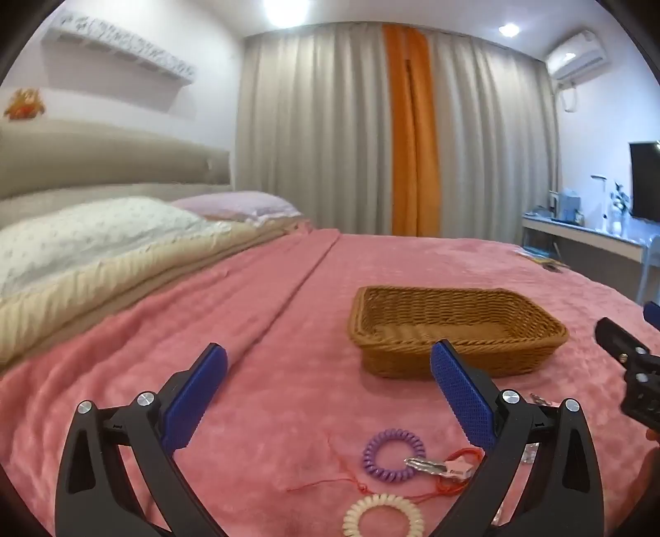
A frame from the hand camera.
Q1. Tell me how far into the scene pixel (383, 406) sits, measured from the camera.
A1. 16.7 centimeters

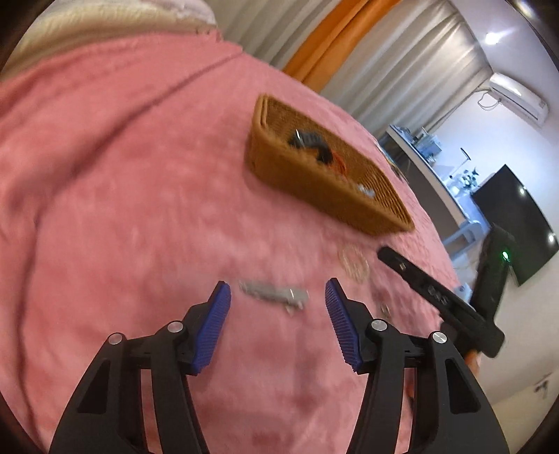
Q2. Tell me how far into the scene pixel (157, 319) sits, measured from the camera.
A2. 10.1 centimeters

